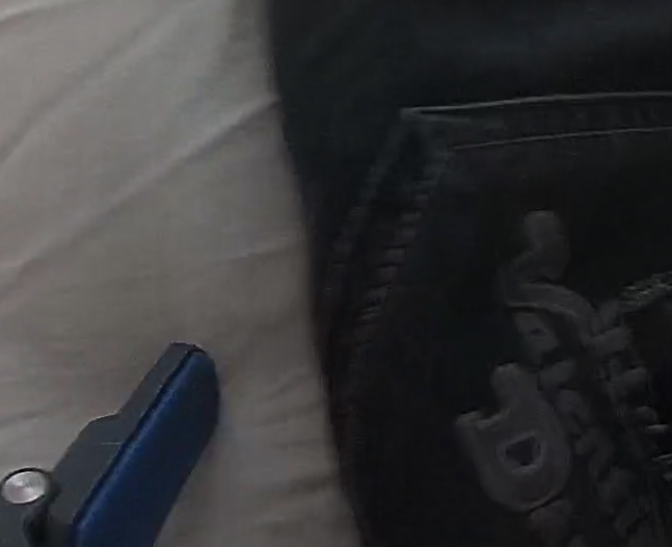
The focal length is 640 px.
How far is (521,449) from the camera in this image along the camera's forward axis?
0.102 meters

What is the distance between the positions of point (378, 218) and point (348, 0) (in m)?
0.048

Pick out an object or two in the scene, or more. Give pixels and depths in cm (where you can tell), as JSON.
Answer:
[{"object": "embossed back pocket", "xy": [607, 363]}, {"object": "folded black pants", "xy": [575, 176], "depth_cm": 10.7}]

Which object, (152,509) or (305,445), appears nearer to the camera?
(152,509)

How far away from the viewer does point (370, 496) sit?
0.355 feet

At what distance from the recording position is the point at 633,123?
111 mm

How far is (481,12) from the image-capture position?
0.118 metres

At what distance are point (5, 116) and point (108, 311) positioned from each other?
4.7 cm

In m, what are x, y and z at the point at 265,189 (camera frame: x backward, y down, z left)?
(-0.133, -0.017, 0.015)

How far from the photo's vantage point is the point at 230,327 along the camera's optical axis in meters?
0.124

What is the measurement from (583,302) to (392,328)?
0.111 feet

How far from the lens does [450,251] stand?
103mm

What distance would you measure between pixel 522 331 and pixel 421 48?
0.181 ft

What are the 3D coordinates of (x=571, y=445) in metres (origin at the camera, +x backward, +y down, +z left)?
(-0.103, 0.031, -0.039)

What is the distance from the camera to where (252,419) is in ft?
0.396

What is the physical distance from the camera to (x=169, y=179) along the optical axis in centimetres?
12.7
